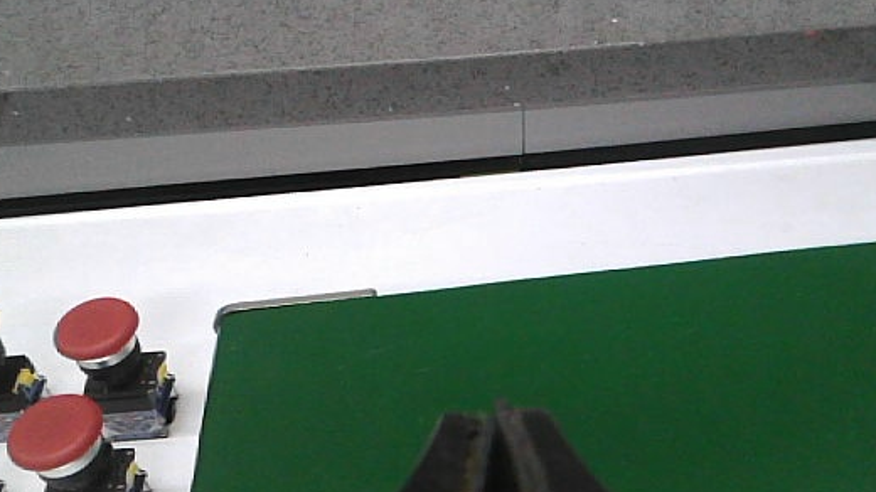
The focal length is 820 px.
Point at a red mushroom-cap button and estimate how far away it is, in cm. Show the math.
Pixel: (95, 329)
Edges: (56, 329), (135, 329)
Apparent size = 135 - 56 = 79 px
True size ~ 3.7 cm
Distance from the camera = focal length * true size / apparent size = 820 * 3.7 / 79 = 38.4 cm
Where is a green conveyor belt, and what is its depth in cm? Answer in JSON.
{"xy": [762, 393], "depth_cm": 35.8}
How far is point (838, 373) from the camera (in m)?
0.365
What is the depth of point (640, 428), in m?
0.348
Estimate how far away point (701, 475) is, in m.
0.330
